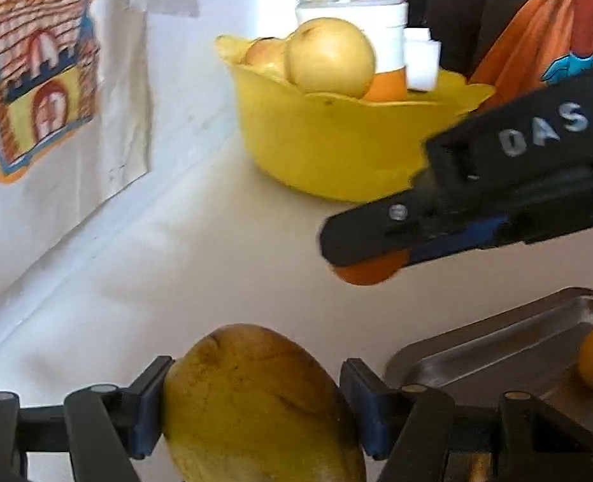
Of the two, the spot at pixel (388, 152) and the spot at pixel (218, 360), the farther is the spot at pixel (388, 152).
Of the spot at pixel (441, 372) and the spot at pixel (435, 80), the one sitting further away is the spot at pixel (435, 80).
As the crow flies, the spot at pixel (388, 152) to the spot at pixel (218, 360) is 224 mm.
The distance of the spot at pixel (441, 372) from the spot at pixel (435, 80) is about 263 mm.
